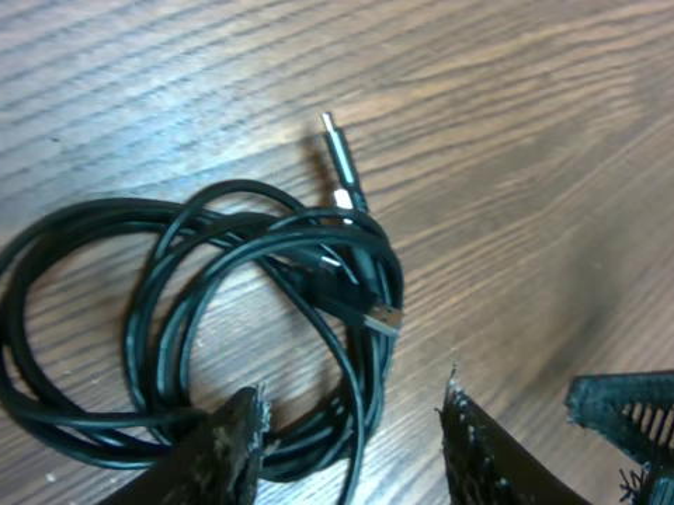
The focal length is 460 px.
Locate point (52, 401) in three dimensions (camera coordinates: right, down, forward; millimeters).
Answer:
(-95, 50, 157)

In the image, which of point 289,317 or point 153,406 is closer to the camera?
point 153,406

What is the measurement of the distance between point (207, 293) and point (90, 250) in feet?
0.14

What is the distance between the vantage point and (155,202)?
171mm

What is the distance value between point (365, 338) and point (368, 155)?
82 millimetres

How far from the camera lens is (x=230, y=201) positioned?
0.603ft

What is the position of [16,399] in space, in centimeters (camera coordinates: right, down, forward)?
(-10.3, 4.7, 15.1)

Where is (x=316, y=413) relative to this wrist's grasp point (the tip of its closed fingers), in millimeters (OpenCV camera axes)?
(-13, 34, 98)

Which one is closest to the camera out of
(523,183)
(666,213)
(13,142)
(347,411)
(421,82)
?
(13,142)

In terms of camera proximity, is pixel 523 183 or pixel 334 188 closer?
pixel 334 188

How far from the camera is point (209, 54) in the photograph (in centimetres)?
18.0

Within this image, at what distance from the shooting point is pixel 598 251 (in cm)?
26.7

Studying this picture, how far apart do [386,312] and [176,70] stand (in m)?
0.12

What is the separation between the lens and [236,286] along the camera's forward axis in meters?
0.18

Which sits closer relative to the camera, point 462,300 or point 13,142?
point 13,142

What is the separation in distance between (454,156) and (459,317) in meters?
0.08

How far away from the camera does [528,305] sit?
0.25 metres

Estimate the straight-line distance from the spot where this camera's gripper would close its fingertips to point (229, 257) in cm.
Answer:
9.0

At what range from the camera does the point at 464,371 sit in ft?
0.75

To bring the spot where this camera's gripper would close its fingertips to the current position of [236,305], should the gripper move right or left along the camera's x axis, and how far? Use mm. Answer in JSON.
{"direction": "left", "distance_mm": 44}

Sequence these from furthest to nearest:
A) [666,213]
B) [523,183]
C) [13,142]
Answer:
1. [666,213]
2. [523,183]
3. [13,142]

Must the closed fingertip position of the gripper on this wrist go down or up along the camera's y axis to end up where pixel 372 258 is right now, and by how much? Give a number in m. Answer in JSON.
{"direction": "up", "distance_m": 0.031}

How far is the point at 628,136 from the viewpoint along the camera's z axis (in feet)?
0.91

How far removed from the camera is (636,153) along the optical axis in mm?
281

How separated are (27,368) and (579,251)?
270mm

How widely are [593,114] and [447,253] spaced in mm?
136

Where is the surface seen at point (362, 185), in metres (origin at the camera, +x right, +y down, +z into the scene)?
(0.012, -0.030, 0.206)
